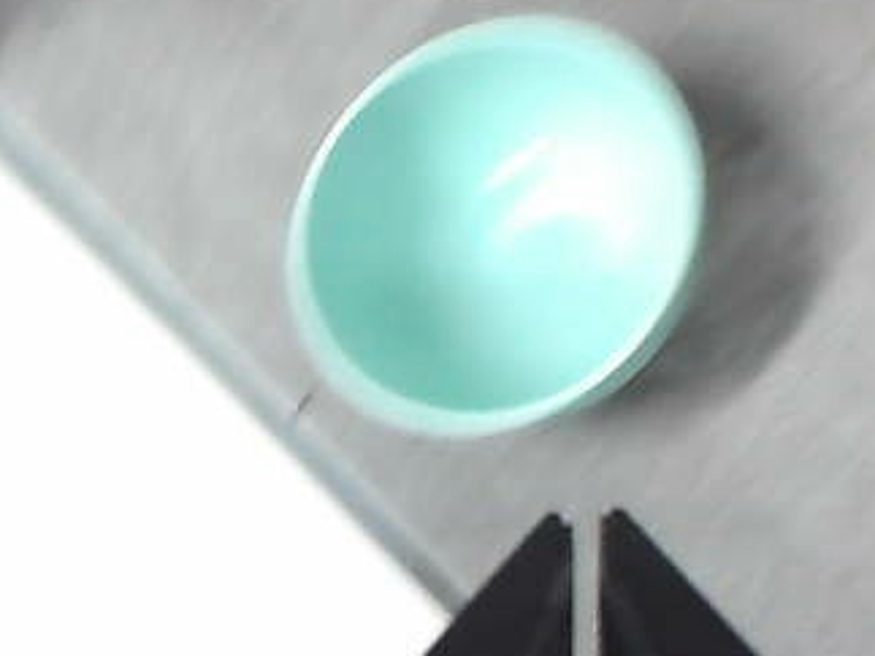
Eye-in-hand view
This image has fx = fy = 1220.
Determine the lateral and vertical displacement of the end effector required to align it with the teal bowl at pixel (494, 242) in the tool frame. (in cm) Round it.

Left by 3 cm, down by 6 cm.

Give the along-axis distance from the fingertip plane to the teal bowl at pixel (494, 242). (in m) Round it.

0.26 m.

